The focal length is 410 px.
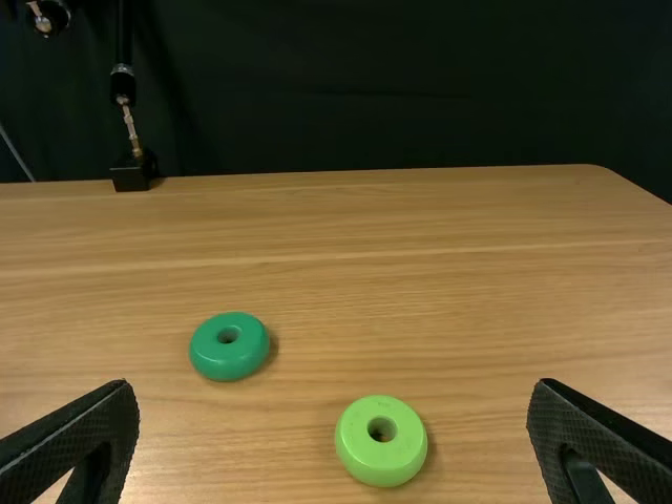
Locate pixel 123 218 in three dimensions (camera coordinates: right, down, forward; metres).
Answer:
(-0.253, -0.043, 0.497)

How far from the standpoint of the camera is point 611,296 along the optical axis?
36.3 cm

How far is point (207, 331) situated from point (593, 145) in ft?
2.29

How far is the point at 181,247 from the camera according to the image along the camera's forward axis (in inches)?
17.36

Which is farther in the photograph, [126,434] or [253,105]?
[253,105]

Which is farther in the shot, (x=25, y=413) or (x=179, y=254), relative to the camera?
(x=179, y=254)

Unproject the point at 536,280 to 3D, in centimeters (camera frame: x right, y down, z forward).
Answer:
(19.6, 2.6, 38.4)

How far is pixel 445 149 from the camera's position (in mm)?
686

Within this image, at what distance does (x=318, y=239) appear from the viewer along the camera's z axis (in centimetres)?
45.0

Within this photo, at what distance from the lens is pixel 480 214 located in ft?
1.62

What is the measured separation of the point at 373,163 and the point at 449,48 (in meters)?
0.21

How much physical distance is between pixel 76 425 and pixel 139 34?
0.68 m

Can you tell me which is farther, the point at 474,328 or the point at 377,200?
the point at 377,200

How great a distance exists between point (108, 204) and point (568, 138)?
0.71m

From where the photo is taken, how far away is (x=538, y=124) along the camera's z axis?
26.08 inches

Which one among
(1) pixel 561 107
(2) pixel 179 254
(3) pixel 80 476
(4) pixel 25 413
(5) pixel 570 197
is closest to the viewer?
(3) pixel 80 476

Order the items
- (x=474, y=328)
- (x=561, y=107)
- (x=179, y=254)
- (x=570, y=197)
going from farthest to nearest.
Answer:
(x=561, y=107)
(x=570, y=197)
(x=179, y=254)
(x=474, y=328)

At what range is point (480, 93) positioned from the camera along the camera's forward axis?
0.64 meters

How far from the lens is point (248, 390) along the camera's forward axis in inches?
11.14

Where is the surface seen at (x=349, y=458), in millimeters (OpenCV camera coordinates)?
(11, 112, 222)

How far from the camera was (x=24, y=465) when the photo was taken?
6.3 cm

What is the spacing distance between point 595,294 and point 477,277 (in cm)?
10.4

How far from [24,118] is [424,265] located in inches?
26.58
